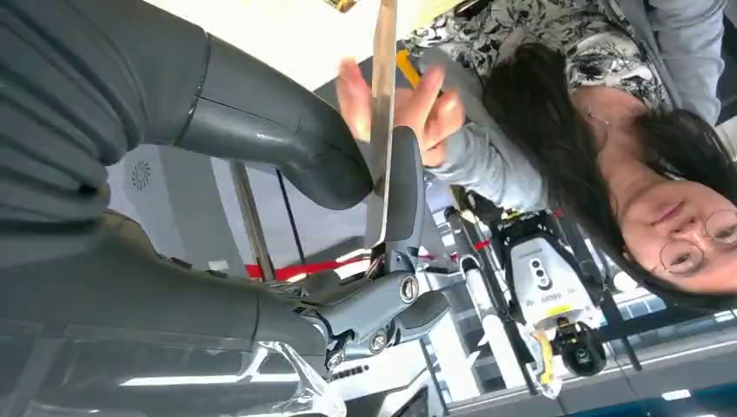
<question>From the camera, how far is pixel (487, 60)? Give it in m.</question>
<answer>0.770m</answer>
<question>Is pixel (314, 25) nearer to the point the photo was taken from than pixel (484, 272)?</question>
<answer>yes</answer>
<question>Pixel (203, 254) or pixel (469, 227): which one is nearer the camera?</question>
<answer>pixel (203, 254)</answer>
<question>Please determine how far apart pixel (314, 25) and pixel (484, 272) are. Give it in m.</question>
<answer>1.509m</answer>
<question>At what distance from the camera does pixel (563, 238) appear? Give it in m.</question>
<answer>1.647m</answer>
